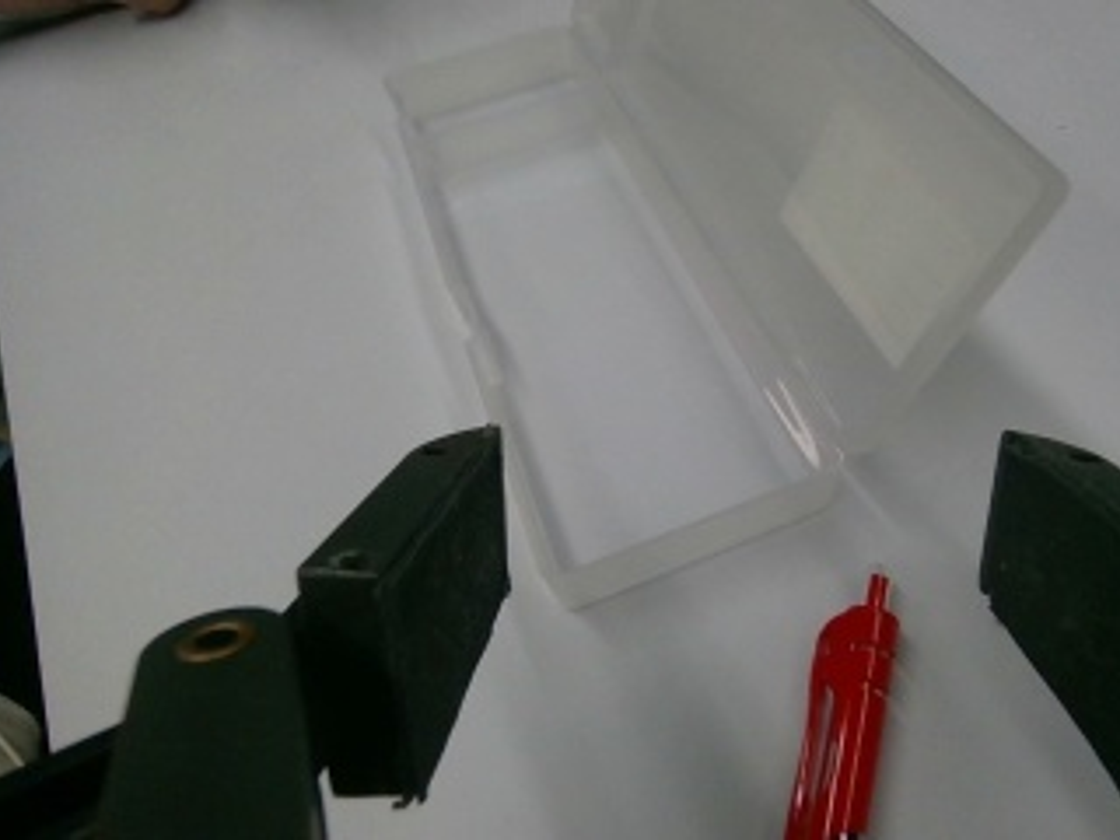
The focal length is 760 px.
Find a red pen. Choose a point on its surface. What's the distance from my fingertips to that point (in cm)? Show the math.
Where the fingertips would meet: at (730, 478), depth ~ 11.2 cm
Red pen: at (859, 635), depth ~ 15.7 cm
Forward = object depth - fingertip depth = 15.7 - 11.2 = 4.5 cm
Right of the fingertips ~ 3.0 cm
Down from the fingertips ~ 3.6 cm
Distance = sqrt(forward**2 + right**2 + down**2) = sqrt(4.5**2 + 3.0**2 + 3.6**2) = 6.5 cm
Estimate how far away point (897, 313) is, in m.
0.157
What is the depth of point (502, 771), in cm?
15.7
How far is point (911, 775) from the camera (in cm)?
15.1
